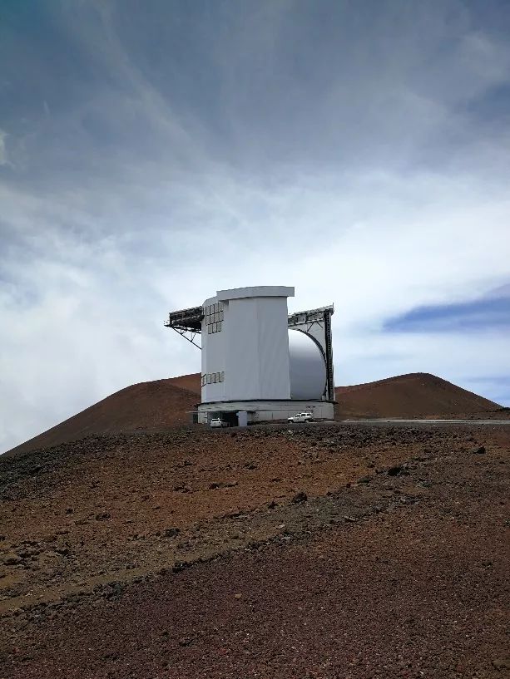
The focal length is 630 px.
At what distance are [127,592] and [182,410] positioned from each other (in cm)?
4865

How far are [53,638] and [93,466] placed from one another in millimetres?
13483

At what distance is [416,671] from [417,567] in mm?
2772

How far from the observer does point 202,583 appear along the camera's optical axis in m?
9.63

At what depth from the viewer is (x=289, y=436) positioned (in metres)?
24.0

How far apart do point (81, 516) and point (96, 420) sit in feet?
165

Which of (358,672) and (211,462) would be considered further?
(211,462)

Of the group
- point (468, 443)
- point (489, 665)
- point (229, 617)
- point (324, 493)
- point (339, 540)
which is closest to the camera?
point (489, 665)

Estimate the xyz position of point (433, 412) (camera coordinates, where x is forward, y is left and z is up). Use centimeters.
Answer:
(6950, -1978, -810)

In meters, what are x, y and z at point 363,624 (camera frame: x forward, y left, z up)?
(8.03, -1.38, -3.65)

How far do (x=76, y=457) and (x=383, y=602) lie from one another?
1739 cm

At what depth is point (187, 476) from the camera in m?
18.6

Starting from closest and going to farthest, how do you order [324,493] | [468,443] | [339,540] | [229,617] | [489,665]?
[489,665] → [229,617] → [339,540] → [324,493] → [468,443]

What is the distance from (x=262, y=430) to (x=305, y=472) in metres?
8.45

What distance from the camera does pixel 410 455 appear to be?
60.5ft

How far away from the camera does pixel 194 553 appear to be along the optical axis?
1111cm

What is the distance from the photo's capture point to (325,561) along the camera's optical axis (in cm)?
1003

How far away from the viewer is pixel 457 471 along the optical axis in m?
15.3

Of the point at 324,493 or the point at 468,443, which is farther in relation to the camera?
the point at 468,443

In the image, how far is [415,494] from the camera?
44.1ft

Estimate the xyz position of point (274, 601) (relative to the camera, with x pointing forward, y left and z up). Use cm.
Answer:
(877, -28, -366)

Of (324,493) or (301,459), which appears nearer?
(324,493)

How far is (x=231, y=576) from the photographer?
384 inches
